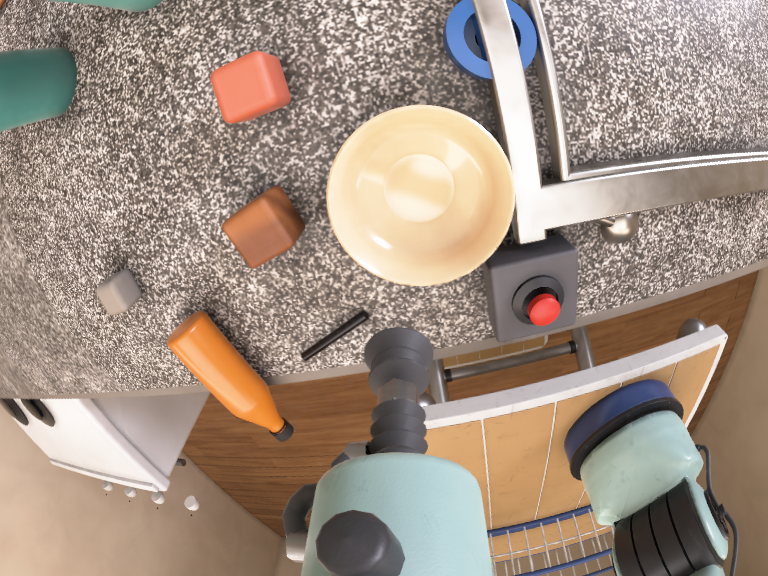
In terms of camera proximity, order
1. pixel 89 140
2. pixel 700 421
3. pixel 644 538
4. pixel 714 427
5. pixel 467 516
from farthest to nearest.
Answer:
pixel 700 421, pixel 714 427, pixel 89 140, pixel 644 538, pixel 467 516

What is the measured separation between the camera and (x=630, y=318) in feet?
4.727

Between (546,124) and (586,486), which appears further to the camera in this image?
(586,486)

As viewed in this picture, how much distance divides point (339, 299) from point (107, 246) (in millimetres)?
314

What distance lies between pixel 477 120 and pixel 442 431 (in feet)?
1.072

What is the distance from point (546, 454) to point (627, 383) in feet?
0.490

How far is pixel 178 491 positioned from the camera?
2.019 metres

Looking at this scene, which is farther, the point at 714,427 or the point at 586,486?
the point at 714,427

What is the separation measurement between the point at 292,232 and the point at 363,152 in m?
0.091

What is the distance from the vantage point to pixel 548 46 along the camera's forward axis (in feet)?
0.709

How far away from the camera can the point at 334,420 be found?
1.847 m

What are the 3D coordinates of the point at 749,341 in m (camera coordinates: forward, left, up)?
(1.378, -2.452, -0.359)

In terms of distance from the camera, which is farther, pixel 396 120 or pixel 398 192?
pixel 398 192

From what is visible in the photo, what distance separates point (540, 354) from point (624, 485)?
598 millimetres

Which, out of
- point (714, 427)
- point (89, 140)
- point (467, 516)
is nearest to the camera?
point (467, 516)

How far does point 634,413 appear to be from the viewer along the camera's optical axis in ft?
0.994

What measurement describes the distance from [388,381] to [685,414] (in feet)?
1.867

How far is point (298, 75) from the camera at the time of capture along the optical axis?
0.842 ft

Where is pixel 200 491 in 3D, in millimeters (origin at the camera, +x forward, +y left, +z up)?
(2246, 1514, -1679)

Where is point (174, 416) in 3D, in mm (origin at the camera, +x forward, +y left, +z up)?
(940, 685, -420)

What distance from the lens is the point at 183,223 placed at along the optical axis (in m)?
0.329

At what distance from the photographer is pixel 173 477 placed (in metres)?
2.029

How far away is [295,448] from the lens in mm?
2026
